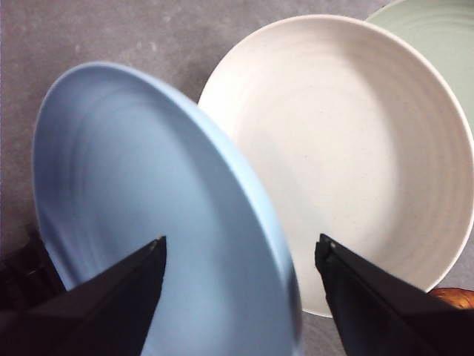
(1) Need the left-right offset of the cream-white plate at column 348, row 148 wrt the fingertips.
Solution: right by 2.8in
(2) does the gripper need to shift right to line up with the blue plate at column 159, row 215
True or false?
Solution: false
(3) How much does the wrist need to advance for the fingertips to be even with the blue plate at column 159, row 215?
Solution: 2.1in
(4) Determine if the end effector, advanced 6in along its pointing direction, would still be short of the cream-white plate at column 348, row 148. True or false?
Solution: false
